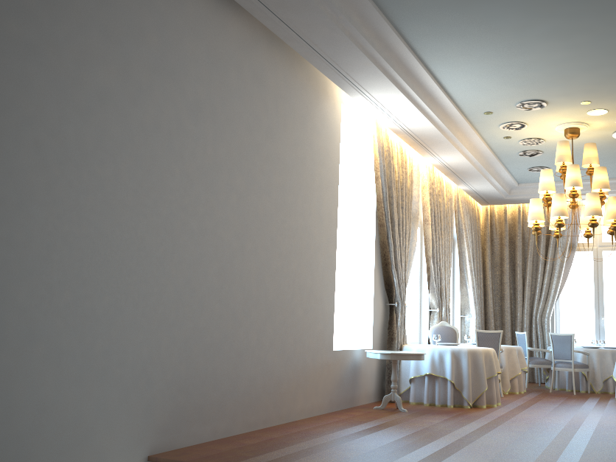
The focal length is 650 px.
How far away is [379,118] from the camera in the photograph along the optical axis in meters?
9.38

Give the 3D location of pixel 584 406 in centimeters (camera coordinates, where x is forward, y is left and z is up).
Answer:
(997, -425, -270)

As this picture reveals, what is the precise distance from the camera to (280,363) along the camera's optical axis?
7.15m

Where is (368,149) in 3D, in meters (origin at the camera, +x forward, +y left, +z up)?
(10.07, -0.94, 1.27)

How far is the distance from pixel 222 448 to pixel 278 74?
157 inches

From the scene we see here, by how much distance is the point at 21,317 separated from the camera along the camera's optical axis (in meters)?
4.22

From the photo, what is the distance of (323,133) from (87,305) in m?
4.38

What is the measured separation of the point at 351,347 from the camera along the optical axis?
31.9ft

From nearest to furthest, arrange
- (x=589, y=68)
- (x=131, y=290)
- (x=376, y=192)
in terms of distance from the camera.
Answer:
(x=131, y=290)
(x=589, y=68)
(x=376, y=192)

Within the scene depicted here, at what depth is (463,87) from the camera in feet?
28.7

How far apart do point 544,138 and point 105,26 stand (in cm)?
809

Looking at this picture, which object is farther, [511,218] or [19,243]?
[511,218]

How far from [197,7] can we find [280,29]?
3.36ft

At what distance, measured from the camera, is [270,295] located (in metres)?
6.99

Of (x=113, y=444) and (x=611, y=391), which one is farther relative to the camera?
(x=611, y=391)

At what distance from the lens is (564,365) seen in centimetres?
1207

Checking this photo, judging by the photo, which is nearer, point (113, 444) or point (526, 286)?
point (113, 444)

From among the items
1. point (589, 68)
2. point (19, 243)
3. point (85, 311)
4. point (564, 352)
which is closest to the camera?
point (19, 243)

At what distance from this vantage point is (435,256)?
12036 millimetres

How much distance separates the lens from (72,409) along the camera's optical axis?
15.0ft

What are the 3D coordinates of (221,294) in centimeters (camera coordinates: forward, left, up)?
(620, 81, -60)

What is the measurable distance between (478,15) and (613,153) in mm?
6153

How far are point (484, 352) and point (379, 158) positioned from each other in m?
3.27
